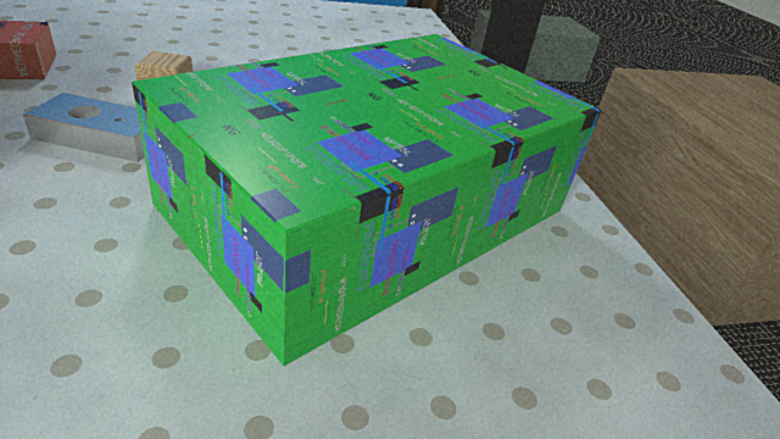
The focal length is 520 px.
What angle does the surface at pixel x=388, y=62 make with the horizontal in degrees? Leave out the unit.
0
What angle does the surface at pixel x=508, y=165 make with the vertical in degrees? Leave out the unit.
0
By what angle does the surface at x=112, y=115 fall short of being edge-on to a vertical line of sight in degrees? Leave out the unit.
88
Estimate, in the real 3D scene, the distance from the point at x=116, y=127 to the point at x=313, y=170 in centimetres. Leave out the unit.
17.3
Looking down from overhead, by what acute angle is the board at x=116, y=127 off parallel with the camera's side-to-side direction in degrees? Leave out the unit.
10
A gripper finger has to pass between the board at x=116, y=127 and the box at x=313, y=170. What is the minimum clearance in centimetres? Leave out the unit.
4.4
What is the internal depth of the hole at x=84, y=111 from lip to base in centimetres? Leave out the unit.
0.6
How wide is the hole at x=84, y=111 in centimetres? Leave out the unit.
1.7
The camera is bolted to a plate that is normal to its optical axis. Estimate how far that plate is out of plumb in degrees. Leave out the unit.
37
